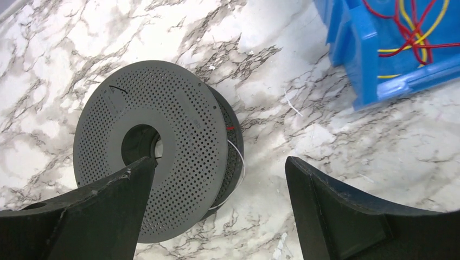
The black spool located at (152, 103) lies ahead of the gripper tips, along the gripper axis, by 10.7 cm.
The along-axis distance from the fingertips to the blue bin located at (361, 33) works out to 7.1 cm.
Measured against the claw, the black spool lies left.
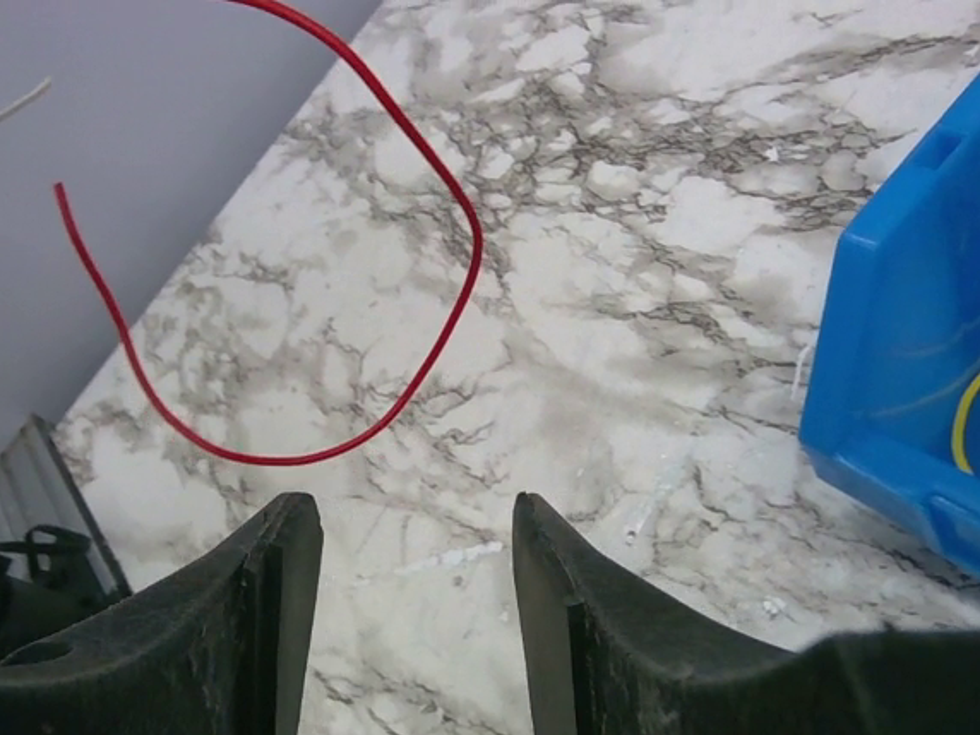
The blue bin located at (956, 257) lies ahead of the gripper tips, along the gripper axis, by 8.3 cm.
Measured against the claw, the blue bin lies right.
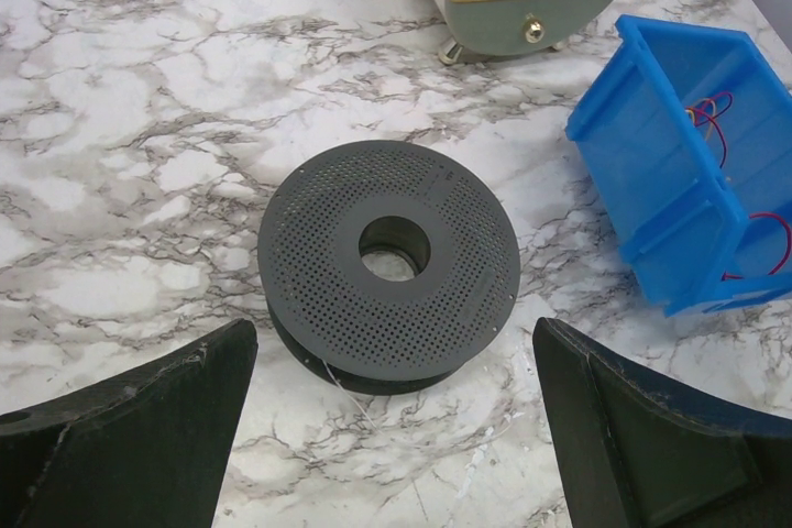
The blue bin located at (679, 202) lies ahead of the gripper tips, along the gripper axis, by 17.8 cm.
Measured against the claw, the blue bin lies right.
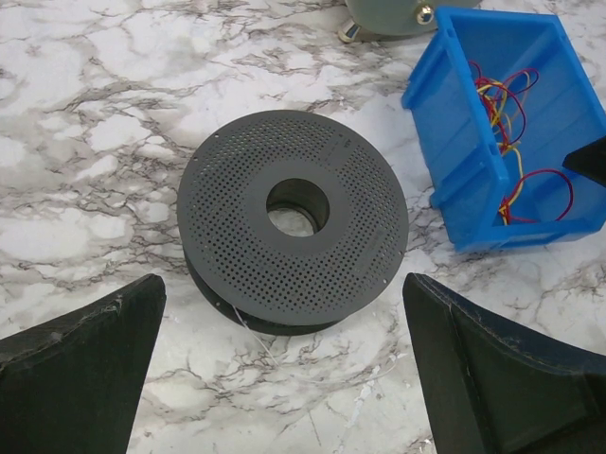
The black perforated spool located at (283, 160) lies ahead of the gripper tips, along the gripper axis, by 20.0 cm.
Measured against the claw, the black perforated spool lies left.
